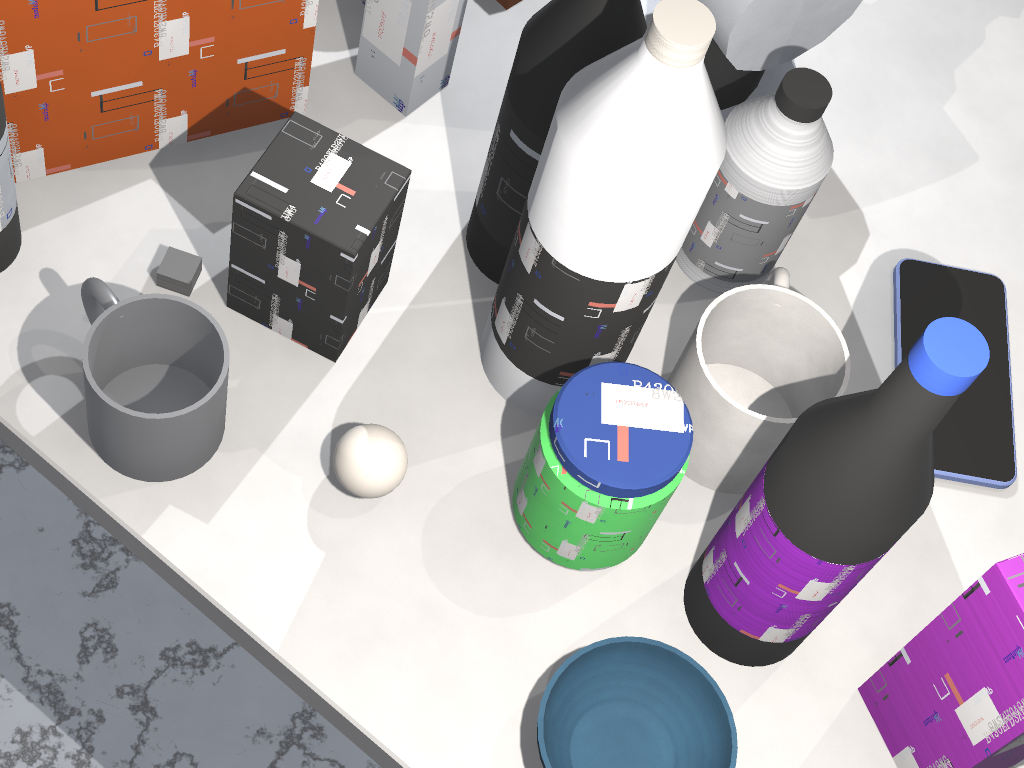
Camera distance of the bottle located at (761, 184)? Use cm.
98.0 cm.
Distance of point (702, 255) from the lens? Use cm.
105.6 cm.
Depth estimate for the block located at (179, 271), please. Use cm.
99.8 cm.
